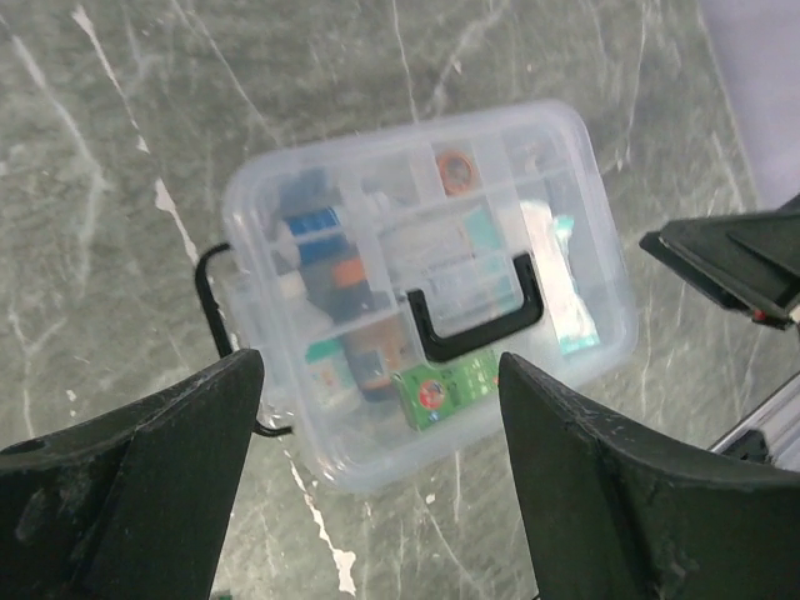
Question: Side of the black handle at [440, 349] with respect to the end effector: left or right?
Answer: right

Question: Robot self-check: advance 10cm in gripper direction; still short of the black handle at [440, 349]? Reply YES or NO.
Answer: NO

